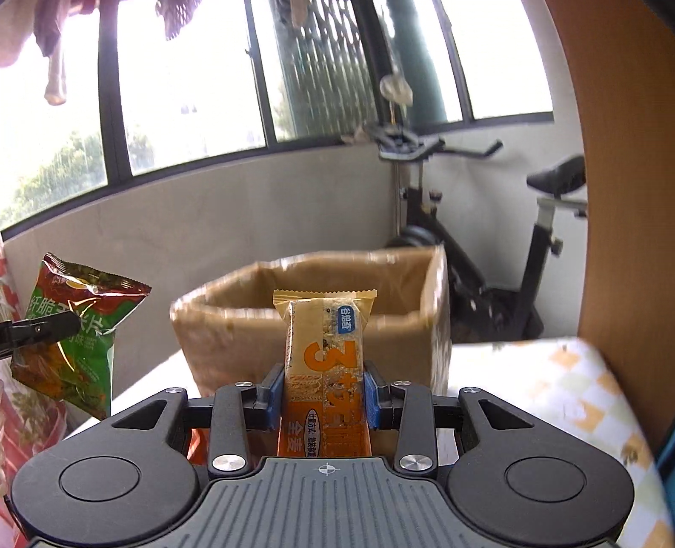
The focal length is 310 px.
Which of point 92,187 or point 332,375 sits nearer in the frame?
point 332,375

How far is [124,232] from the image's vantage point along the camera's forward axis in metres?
1.05

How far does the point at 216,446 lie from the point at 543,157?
51.45 inches

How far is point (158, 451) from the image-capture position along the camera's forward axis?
0.05m

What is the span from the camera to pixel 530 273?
2.928 ft

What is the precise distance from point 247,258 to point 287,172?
0.42m

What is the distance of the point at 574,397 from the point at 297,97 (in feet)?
5.82

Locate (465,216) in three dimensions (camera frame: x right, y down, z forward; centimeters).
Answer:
(60.5, -27.6, 140.6)

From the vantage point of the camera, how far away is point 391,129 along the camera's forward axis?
4.229 ft

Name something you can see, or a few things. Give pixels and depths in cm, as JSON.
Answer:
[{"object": "checked tablecloth", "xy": [572, 381], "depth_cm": 38.1}, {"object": "brown cardboard box", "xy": [231, 345], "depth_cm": 29.4}, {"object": "exercise bike", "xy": [534, 271], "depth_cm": 87.8}, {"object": "orange cereal bar", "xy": [325, 364], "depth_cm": 11.8}]

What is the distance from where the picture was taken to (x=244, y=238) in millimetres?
1322

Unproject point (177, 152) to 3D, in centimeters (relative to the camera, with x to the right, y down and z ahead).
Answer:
(-72.4, -56.9, 125.5)

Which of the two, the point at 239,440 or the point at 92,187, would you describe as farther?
the point at 92,187

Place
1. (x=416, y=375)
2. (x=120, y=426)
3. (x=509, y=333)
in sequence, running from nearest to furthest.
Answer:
(x=120, y=426), (x=416, y=375), (x=509, y=333)

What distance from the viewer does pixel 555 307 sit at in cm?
107.5

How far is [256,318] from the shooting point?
0.908 ft

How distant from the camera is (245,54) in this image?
1.30 meters
